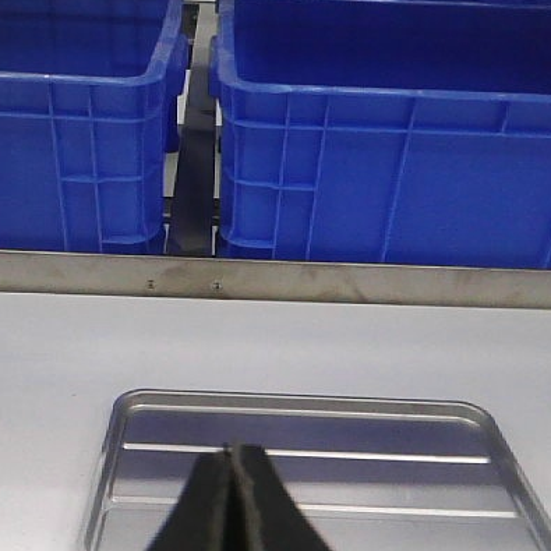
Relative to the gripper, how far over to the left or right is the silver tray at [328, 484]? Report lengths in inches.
Right 2.2 inches
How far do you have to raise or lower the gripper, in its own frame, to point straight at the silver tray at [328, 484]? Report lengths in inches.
Down 6.0 inches
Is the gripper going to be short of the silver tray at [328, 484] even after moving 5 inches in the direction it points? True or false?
True
